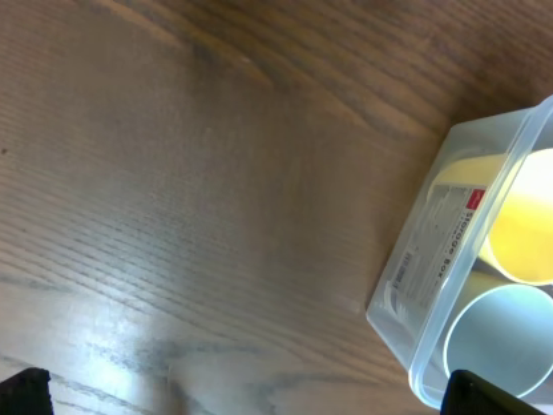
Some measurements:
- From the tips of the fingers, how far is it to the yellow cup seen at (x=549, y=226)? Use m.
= 0.250
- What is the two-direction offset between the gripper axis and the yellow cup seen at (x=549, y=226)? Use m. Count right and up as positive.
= (0.186, -0.033)
